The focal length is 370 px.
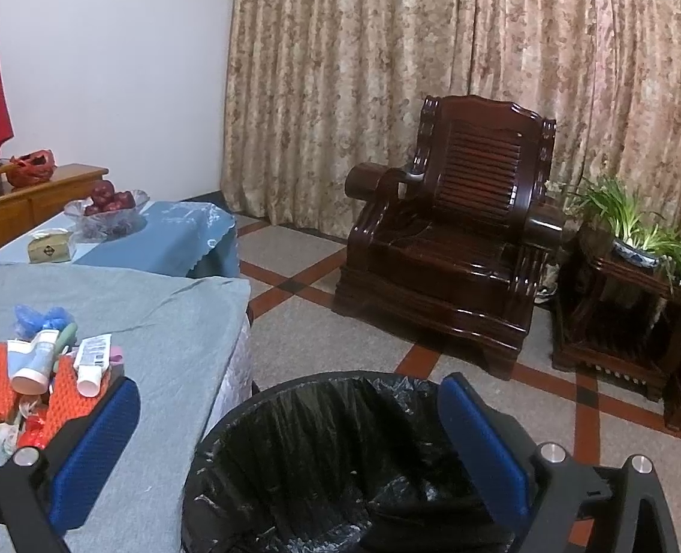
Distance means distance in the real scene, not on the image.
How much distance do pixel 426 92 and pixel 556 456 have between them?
6.868 feet

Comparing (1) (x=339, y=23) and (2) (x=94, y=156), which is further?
(1) (x=339, y=23)

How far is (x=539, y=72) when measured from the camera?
1500 mm

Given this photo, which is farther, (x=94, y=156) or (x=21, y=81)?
(x=94, y=156)

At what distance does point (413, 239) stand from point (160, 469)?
133.2 cm

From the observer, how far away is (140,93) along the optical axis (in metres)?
1.848

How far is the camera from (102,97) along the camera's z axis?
1625 mm

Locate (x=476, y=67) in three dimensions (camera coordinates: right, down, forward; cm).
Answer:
(75.4, -107.8, 161.5)

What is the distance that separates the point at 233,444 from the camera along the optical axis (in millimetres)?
350

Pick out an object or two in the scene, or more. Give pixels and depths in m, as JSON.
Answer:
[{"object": "bin", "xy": [318, 511], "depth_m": 0.410}]

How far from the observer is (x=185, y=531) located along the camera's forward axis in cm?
23.3

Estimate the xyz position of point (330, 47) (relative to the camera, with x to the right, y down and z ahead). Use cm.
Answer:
(-1.8, -145.4, 202.3)

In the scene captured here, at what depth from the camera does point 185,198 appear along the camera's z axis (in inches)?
97.70

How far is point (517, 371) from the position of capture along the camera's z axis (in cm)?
130.8

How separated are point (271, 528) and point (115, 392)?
396 mm

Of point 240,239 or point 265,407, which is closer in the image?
point 265,407

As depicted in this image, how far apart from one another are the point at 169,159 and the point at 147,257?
1.793 m

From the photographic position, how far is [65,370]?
1.112ft
